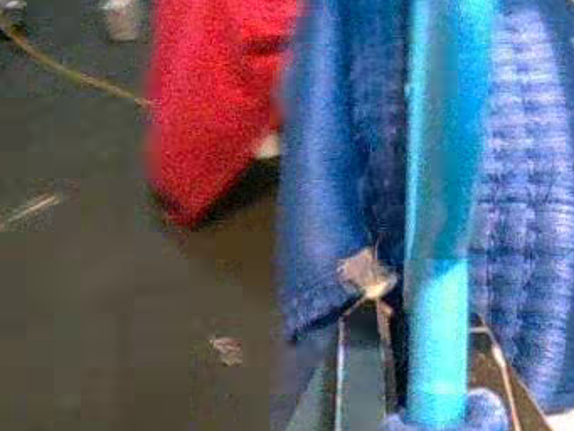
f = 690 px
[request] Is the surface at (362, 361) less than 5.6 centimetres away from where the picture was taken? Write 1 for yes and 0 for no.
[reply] 0
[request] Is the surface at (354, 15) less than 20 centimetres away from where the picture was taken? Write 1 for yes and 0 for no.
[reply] 1
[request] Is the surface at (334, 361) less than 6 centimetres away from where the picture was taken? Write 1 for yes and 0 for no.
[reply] 0
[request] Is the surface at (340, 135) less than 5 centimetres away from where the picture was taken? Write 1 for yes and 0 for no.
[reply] 0
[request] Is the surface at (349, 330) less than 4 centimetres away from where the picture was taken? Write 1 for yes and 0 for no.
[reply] 0
